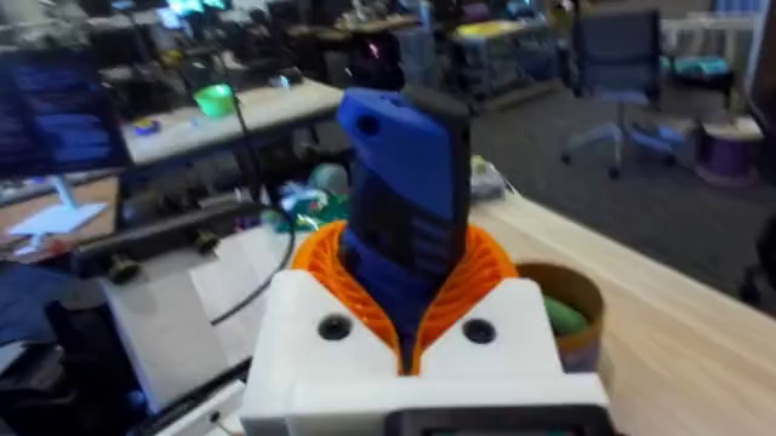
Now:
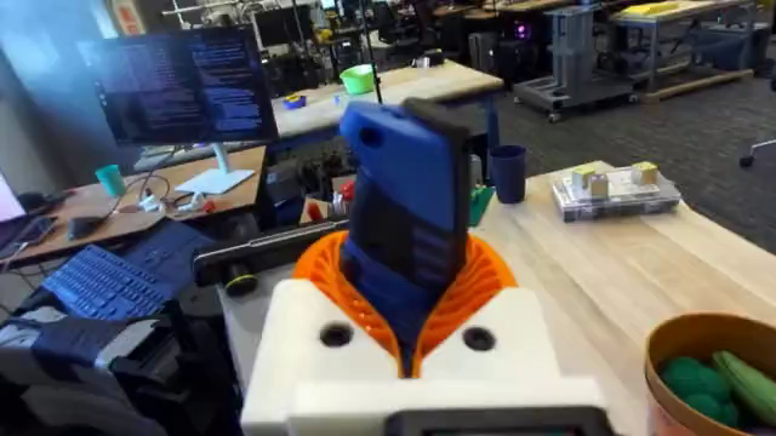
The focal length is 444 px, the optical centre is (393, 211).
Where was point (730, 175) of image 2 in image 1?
[555, 169]
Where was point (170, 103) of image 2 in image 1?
out of view
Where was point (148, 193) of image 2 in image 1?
out of view
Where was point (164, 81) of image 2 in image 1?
out of view
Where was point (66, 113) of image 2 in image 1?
out of view
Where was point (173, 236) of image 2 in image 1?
[20, 279]
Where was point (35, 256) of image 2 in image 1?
out of view
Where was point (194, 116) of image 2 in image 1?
[25, 148]
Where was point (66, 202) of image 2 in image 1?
out of view
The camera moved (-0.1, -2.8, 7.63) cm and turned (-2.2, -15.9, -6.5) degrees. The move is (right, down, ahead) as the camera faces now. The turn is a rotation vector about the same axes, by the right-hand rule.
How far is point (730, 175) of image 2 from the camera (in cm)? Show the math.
In image 1: (555, 169)
Lens distortion: small
Without the rotation = (555, 169) rotated by (2.2, 15.9, 6.5) degrees = (722, 173)
Disparity in x = 722 - 730 = -8 px, too small to triangulate
Depth: about 257.6 cm
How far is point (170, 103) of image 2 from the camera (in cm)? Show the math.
In image 1: out of view, so can't triangulate
Depth: about 148.8 cm
